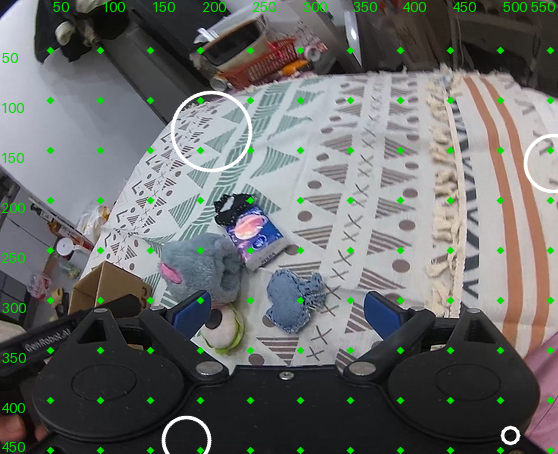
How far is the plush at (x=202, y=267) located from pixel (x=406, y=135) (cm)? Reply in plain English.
I'd say 29.9 cm.
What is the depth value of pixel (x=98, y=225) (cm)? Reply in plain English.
That's 111.6 cm.
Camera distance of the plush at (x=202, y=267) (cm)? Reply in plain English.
I'd say 23.4 cm.
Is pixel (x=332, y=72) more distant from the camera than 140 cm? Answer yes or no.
No
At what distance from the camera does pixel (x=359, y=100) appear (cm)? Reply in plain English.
37.6 cm from the camera.
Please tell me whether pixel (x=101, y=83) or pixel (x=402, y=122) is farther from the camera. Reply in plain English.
Pixel (x=101, y=83) is the farther one.
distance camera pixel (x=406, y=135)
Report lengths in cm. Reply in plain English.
I'd say 30.8 cm.
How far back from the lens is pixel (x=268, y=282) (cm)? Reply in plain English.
I'd estimate 28.1 cm.
